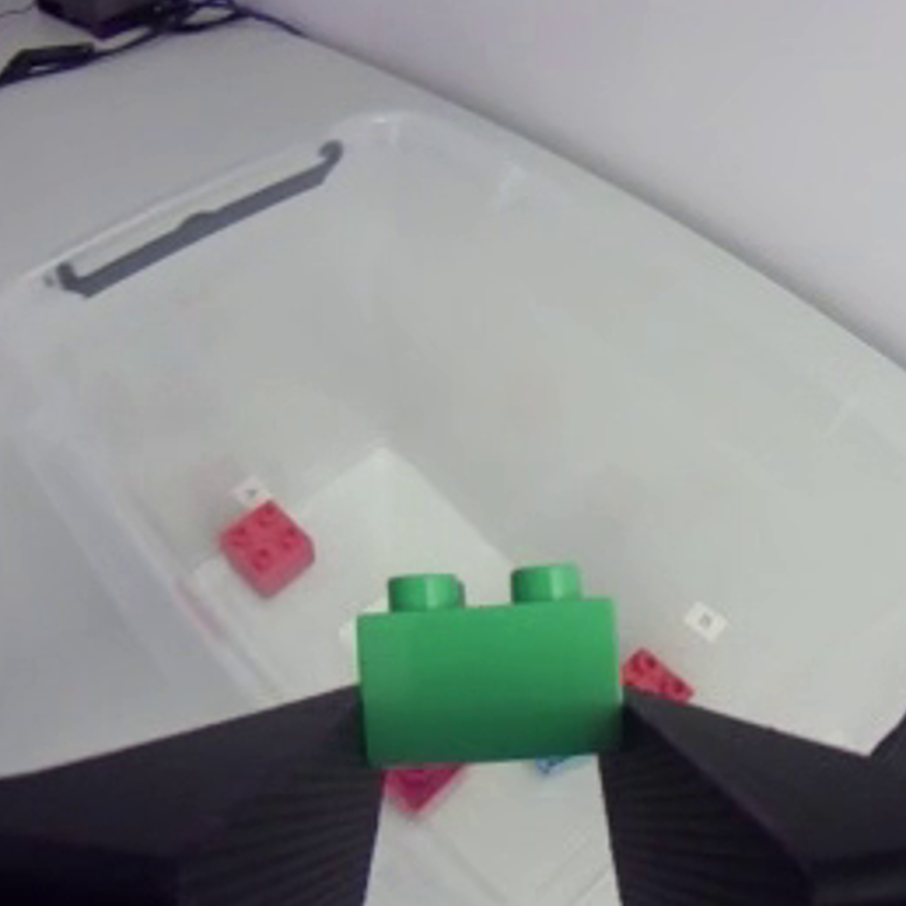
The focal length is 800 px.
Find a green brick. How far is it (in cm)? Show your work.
Pixel: (491, 659)
Endpoints: (357, 675), (622, 659)
Span in the image = √((622 - 357)² + (675 - 659)²) = 265 px
Real span ≈ 3.3 cm
Distance from the camera = focal length × real span / span in the image = 800 × 3.3 / 265 = 10.0 cm
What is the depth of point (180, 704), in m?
0.32
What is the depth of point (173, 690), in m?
0.32
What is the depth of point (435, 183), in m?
0.29
